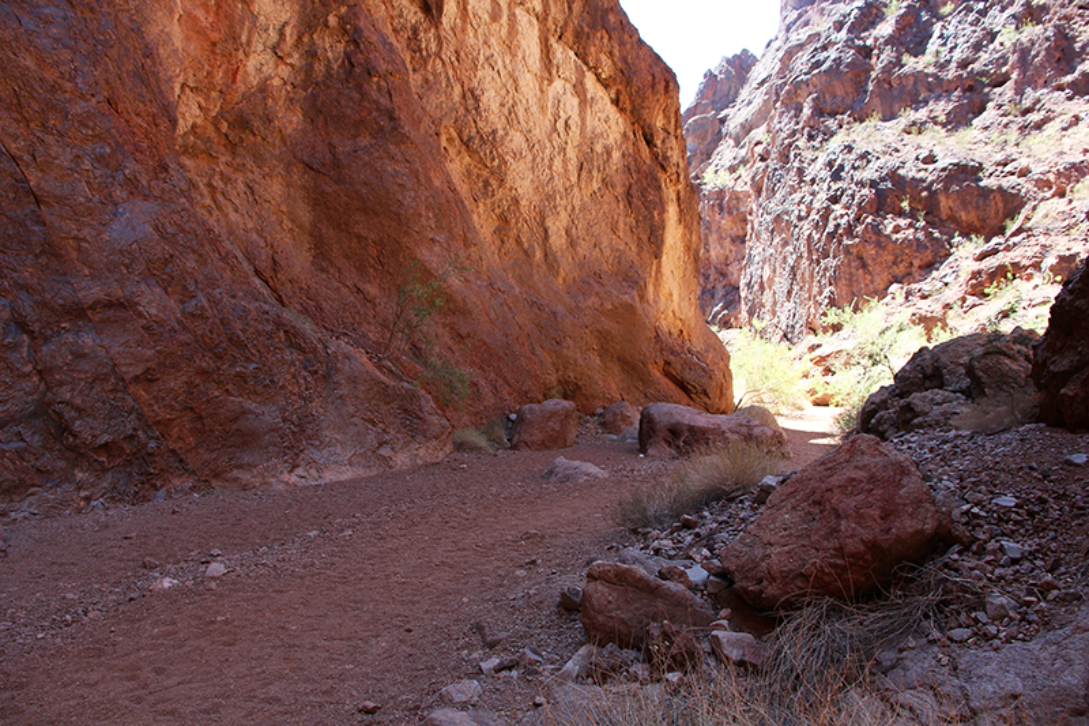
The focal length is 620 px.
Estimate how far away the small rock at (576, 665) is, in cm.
253.5
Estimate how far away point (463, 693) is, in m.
2.439
